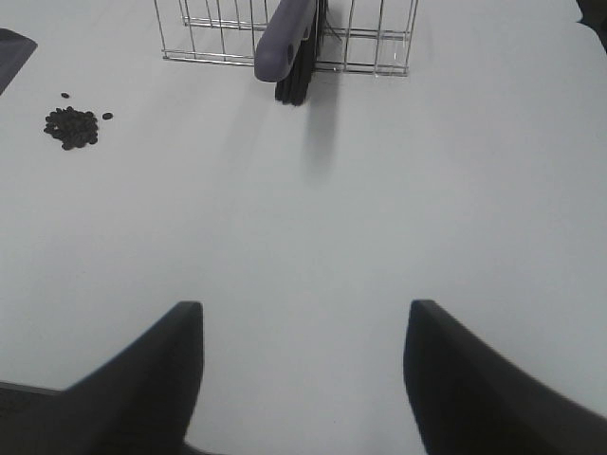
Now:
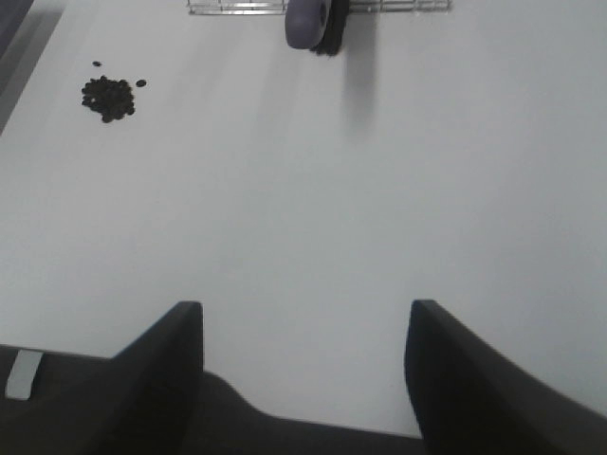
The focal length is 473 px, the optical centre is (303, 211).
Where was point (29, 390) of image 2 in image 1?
out of view
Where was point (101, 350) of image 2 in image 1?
[31, 374]
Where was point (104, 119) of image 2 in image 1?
[65, 147]
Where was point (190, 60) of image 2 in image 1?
[159, 98]
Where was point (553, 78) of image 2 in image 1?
[497, 138]
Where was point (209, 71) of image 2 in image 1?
[177, 109]
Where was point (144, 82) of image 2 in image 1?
[111, 115]
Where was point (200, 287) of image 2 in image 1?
[147, 312]
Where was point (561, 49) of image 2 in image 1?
[503, 115]
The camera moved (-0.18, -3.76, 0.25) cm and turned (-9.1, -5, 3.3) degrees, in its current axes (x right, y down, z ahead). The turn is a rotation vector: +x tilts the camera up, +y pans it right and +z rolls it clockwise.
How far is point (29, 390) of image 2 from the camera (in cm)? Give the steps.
Match in image 1: out of view, so can't triangulate
Estimated depth ~ 36.0 cm
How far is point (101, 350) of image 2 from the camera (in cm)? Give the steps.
Match in image 1: (31, 374)
Lens distortion: small
With the camera's turn undone = (31, 374) rotated by (9.1, 5, -3.3) degrees = (100, 301)
Shift in y = 301 - 350 = -49 px
Pixels from centre = 301 - 211 = 90 px
Depth = (focal length * move down - pixels from centre * move ahead) / shift = (473 * (-3.76) - 90 * 0.25) / (-49) = (-1778.48 - 22.5) / (-49) = -1800.98 / (-49) = 36.8 cm
